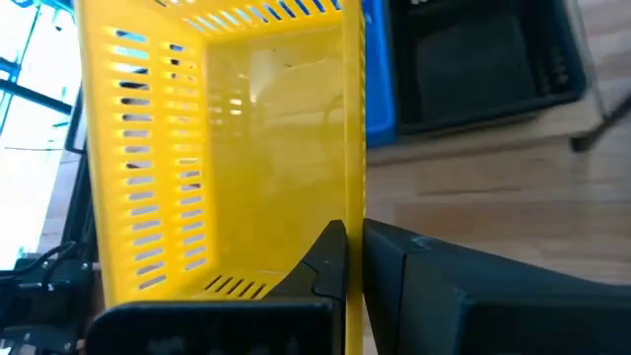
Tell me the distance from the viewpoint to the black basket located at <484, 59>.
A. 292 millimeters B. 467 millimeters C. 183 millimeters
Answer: A
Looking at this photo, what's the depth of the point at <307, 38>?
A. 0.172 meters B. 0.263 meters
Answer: A
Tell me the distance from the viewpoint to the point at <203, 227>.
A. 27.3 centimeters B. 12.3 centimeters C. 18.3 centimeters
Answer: C
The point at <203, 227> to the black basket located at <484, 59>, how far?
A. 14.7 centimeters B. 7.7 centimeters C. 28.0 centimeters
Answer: C
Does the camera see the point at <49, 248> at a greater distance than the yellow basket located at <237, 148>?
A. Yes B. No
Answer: A
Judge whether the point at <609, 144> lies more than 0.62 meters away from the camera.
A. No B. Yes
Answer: A
